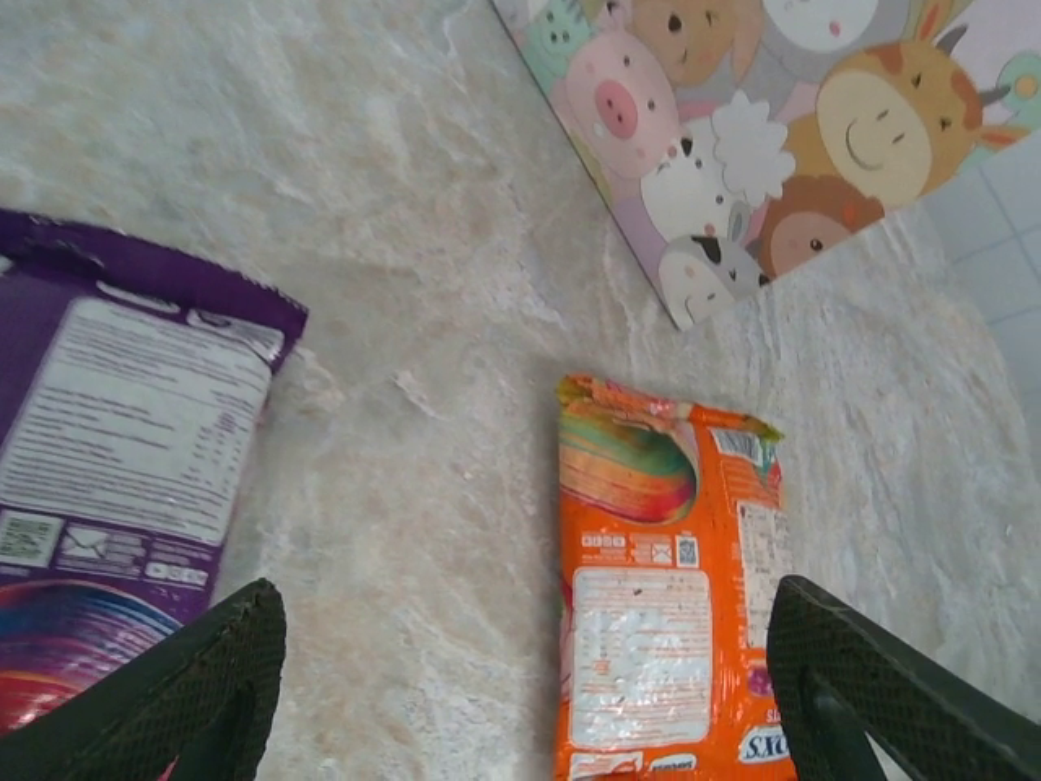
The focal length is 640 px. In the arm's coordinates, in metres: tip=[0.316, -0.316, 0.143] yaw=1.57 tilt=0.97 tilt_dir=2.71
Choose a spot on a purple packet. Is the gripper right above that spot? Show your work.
Purple packet: at (142, 350)
Where the gripper would land: (311, 627)
Error right in the image: about -0.061 m
Error up in the image: about 0.074 m
Image right, in the arm's axes = (cos(yaw), sin(yaw)) = (cos(1.57), sin(1.57)) = (0.001, 1.000)
Image up, in the arm's axes = (-sin(yaw), cos(yaw)) = (-1.000, 0.001)
Move = error right * image right + error up * image up = -0.061 * (0.001, 1.000) + 0.074 * (-1.000, 0.001) = (-0.074, -0.061) m
Target = tip + move = (0.316, -0.316) + (-0.074, -0.061) = (0.242, -0.377) m
Distance to move = sqrt((-0.074)^2 + (-0.061)^2) = 0.096 m
Lined up (within 0.02 m)? 0.096 >= 0.02, so no
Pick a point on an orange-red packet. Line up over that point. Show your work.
Orange-red packet: at (674, 524)
Where the gripper would land: (311, 627)
Error right in the image: about 0.129 m
Error up in the image: about 0.037 m
Image right, in the arm's axes = (cos(yaw), sin(yaw)) = (cos(1.57), sin(1.57)) = (0.001, 1.000)
Image up, in the arm's axes = (-sin(yaw), cos(yaw)) = (-1.000, 0.001)
Move = error right * image right + error up * image up = 0.129 * (0.001, 1.000) + 0.037 * (-1.000, 0.001) = (-0.037, 0.129) m
Target = tip + move = (0.316, -0.316) + (-0.037, 0.129) = (0.279, -0.187) m
Distance to move = sqrt((-0.037)^2 + 0.129^2) = 0.134 m
Lined up to begin with (within 0.02 m)? 0.134 >= 0.02, so no
